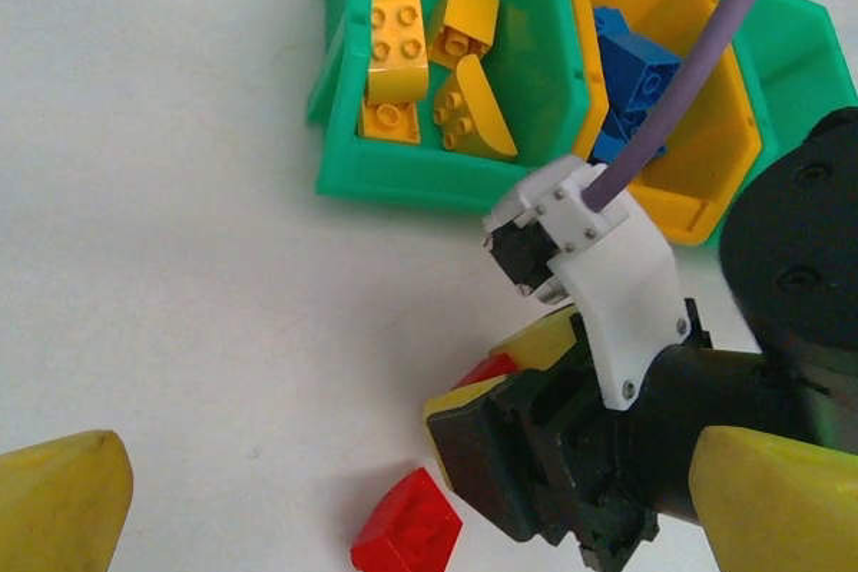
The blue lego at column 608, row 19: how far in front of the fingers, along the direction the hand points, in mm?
328
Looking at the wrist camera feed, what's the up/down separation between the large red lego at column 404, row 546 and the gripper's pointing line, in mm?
down: 133
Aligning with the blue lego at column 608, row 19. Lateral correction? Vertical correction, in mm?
right: 132, up: 48
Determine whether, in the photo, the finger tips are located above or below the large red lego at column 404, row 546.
above
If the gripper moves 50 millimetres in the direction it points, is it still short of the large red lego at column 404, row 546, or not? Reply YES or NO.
YES
